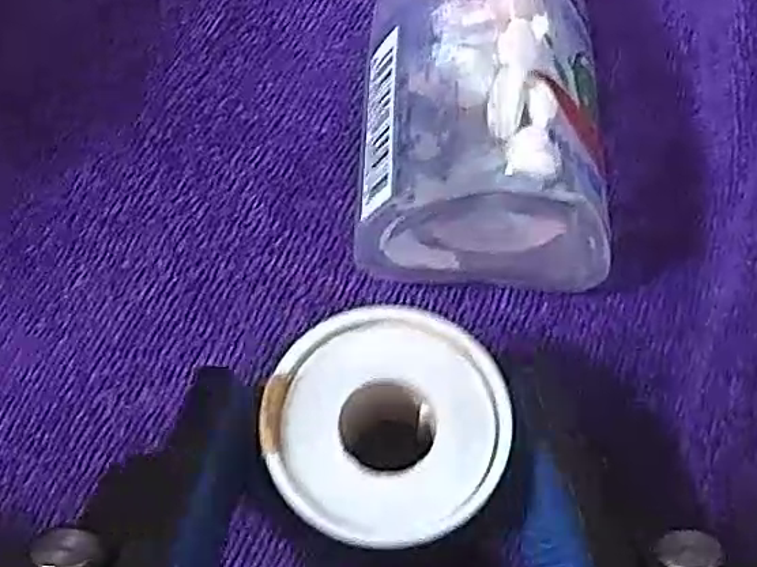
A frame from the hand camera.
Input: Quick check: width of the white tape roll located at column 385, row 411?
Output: Approximately 3.0 centimeters.
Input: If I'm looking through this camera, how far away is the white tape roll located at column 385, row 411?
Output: Approximately 10.2 centimeters.
